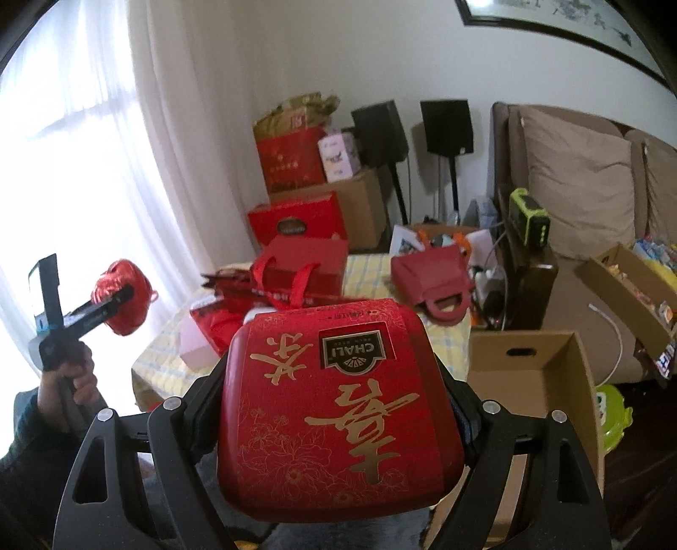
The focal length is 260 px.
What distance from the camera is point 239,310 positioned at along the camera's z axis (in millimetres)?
362

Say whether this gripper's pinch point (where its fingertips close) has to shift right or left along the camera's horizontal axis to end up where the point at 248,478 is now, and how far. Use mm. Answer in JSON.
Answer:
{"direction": "left", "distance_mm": 23}

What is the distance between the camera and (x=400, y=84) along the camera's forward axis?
0.852 m

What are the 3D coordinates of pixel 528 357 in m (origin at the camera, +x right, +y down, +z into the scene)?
(0.394, 0.155, 0.398)

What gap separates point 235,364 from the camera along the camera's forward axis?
79 mm

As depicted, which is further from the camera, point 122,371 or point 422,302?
point 122,371

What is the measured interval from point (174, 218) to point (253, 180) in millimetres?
357

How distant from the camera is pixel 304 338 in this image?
0.084 meters

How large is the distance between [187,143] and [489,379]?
96.0cm

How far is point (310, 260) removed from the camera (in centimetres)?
35.0

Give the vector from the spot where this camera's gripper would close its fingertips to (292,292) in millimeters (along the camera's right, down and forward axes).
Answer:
(-50, -22, 181)

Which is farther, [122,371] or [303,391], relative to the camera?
[122,371]

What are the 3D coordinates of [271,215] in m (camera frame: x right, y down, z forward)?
(-0.212, -0.225, 0.870)

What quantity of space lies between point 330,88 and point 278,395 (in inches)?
49.58

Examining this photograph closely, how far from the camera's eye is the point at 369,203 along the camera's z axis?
85.8 centimetres

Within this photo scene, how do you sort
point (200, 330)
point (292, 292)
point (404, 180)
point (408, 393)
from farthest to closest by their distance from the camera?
1. point (404, 180)
2. point (200, 330)
3. point (292, 292)
4. point (408, 393)

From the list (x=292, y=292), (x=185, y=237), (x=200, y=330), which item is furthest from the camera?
(x=185, y=237)

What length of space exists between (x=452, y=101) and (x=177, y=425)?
1044mm

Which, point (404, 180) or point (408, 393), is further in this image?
point (404, 180)

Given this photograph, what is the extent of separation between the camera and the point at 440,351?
304mm

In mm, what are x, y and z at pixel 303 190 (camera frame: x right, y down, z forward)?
(-103, -318, 873)

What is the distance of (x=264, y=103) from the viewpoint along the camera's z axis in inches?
34.61

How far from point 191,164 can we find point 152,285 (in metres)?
0.372

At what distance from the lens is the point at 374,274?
48.4cm

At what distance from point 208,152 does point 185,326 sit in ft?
1.738

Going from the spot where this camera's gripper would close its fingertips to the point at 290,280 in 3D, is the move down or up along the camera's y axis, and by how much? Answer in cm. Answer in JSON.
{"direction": "up", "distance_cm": 3.7}

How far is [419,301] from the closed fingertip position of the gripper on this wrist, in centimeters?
25.3
